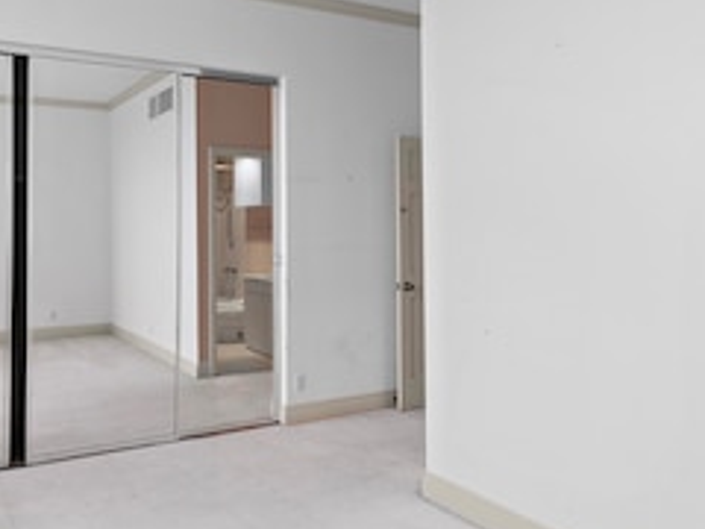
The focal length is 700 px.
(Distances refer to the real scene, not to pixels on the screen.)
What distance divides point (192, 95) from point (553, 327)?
9.66 feet

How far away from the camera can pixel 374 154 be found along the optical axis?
517 cm

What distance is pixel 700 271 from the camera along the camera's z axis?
2.46 meters

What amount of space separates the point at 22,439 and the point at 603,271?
3236 mm

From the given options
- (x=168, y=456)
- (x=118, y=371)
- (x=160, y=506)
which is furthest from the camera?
(x=118, y=371)

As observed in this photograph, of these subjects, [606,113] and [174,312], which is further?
[174,312]

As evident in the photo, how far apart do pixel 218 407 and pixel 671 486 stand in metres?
3.20

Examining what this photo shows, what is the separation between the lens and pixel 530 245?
305 centimetres

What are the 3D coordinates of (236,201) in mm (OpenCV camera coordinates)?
(-913, -487, 5187)

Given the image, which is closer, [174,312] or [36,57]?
[36,57]

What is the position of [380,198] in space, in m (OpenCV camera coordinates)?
(0.16, -0.50, 5.20)

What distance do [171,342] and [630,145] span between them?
11.1ft

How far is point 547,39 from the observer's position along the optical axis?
2.94 metres

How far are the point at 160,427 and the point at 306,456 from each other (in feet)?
3.41

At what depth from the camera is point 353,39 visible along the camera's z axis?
502 cm

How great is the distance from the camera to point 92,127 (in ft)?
13.9

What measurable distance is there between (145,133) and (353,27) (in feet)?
5.52

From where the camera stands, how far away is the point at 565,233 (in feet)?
9.49

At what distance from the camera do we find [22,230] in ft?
12.9

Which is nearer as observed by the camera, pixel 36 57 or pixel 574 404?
pixel 574 404

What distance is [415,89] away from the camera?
5388 millimetres

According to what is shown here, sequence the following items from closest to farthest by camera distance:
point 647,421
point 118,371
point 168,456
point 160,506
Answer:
point 647,421 < point 160,506 < point 168,456 < point 118,371

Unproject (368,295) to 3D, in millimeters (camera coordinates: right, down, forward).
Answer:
(72, 211, 5136)
